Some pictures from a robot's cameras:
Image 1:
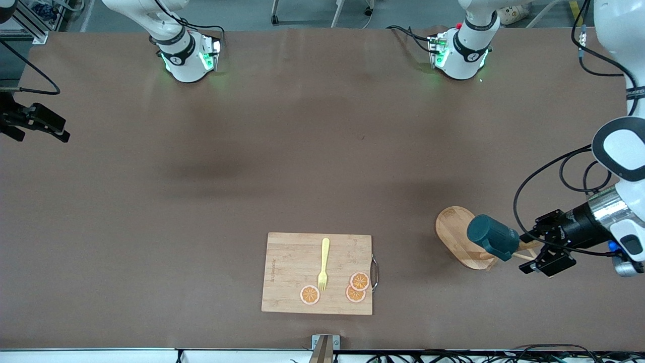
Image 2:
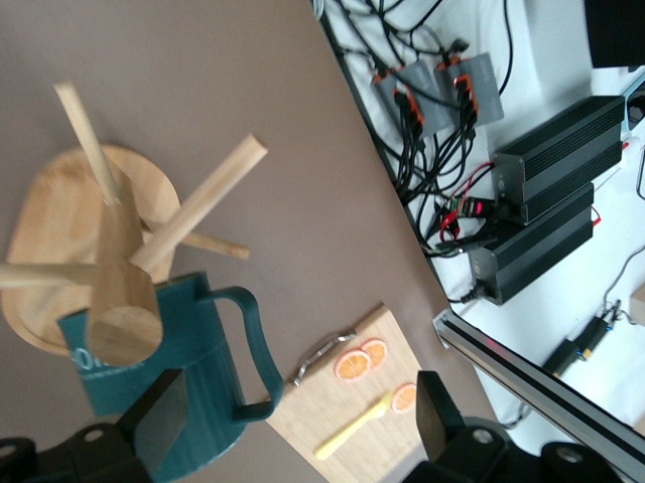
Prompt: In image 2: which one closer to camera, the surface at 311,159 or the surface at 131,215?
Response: the surface at 131,215

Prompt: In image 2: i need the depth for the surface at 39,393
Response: 407 mm

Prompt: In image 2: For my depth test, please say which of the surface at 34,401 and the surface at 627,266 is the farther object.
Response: the surface at 627,266

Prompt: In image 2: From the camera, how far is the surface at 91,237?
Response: 372 mm

